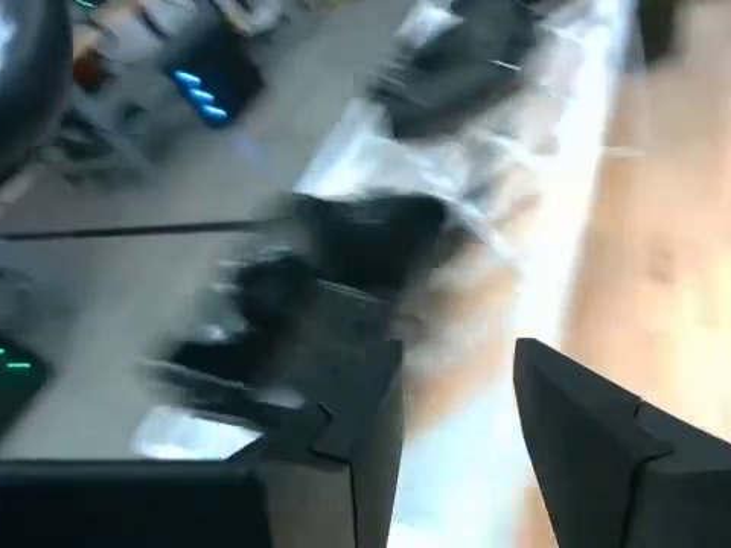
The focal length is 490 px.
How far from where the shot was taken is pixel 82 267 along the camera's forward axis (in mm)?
2820

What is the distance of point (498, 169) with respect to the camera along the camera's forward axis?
21.3 centimetres

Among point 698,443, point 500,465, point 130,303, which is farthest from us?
point 130,303

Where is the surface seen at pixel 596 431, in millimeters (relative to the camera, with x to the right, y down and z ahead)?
(32, 22, 65)

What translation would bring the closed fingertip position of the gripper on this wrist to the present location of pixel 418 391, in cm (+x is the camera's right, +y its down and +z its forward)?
(-0.4, 1.9, 5.4)

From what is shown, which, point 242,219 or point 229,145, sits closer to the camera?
point 242,219

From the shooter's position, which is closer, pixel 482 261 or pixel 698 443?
pixel 698 443

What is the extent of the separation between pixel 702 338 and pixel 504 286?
6.70 inches

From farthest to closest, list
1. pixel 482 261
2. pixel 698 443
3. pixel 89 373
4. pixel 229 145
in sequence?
pixel 229 145 > pixel 89 373 > pixel 482 261 > pixel 698 443

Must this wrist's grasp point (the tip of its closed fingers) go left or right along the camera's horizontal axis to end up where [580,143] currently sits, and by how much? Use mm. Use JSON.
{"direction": "right", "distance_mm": 67}

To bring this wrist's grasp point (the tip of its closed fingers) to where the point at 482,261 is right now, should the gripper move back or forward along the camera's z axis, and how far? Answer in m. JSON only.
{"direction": "forward", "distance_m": 0.077}

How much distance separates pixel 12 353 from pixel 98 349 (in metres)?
0.297

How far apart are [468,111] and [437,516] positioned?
0.177 metres

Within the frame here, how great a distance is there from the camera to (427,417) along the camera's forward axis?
0.154 m

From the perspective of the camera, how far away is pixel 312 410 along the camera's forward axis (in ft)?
0.238

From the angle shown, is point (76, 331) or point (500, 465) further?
point (76, 331)

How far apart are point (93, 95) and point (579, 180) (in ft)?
11.019

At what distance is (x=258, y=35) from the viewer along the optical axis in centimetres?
384.8

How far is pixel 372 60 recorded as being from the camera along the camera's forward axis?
2879 mm

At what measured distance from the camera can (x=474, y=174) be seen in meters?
0.220

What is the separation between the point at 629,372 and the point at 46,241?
3.769 m

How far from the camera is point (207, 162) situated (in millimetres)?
3002

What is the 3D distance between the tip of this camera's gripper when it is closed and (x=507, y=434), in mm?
45

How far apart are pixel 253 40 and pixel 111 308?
242.3cm

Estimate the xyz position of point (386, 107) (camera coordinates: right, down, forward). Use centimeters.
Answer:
(1.1, -8.4, 25.0)

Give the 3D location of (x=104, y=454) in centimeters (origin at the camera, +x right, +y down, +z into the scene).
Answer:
(-87.8, 61.2, 175.2)

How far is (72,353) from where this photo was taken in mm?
2279
